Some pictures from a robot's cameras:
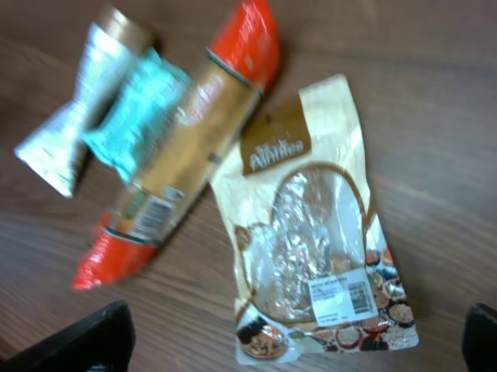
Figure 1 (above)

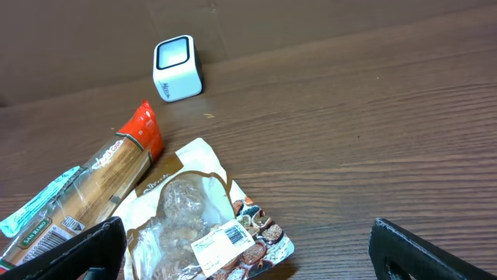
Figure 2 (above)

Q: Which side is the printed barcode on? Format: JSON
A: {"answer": "left"}
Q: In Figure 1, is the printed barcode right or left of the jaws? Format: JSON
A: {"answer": "right"}
